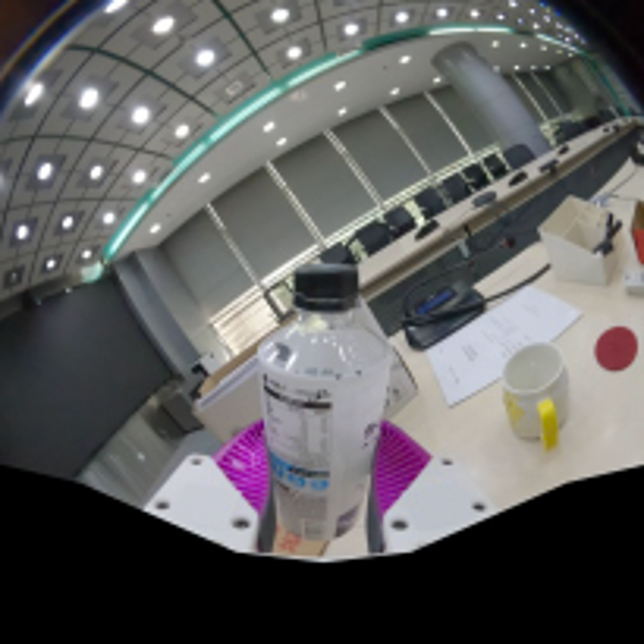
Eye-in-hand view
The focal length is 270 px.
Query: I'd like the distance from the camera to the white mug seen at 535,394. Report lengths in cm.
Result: Approximately 20.1 cm
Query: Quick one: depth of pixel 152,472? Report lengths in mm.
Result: Approximately 2734 mm
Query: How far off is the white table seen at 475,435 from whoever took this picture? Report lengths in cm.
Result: Approximately 30.0 cm
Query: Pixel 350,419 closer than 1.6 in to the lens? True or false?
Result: False
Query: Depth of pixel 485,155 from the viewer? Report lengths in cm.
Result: Approximately 440.2 cm
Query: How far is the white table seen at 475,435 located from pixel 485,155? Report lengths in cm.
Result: Approximately 656.8 cm
